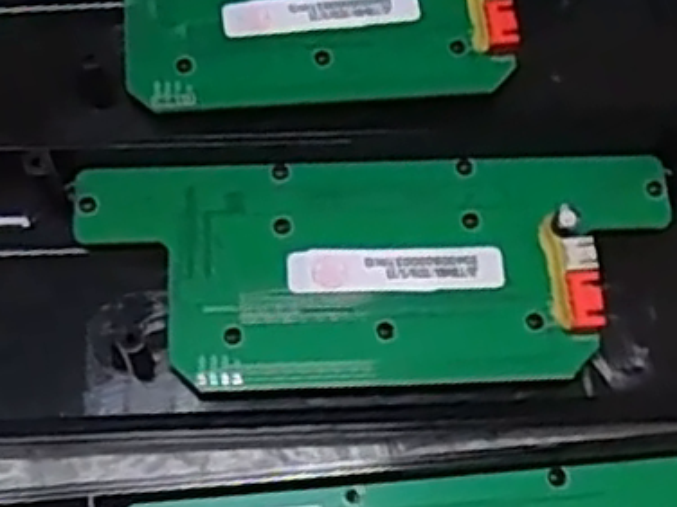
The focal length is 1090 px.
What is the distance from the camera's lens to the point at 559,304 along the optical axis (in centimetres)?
24.9

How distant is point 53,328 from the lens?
250 millimetres

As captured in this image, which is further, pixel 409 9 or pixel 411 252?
pixel 409 9

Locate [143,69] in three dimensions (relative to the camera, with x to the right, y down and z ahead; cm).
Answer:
(-4.8, -4.5, 26.7)

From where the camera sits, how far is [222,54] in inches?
10.63

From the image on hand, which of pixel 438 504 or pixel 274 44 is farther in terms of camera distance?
pixel 274 44

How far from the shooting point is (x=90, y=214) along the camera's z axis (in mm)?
253

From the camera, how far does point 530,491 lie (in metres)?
0.233

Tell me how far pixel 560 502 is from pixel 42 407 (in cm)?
11.5

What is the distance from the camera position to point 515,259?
0.829 ft

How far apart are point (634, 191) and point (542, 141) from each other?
0.025m

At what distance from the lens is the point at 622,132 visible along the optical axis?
10.71 inches

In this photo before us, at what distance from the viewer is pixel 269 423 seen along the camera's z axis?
243 mm

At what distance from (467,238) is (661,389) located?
5.6 centimetres

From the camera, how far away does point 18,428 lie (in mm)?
241

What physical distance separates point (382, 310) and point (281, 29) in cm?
7.8

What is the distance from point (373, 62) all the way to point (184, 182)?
57 mm

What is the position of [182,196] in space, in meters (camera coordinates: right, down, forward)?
(-0.036, -0.013, 0.255)

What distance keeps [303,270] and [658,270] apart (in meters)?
0.086

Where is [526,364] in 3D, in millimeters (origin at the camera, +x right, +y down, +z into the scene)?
(42, 25, 244)
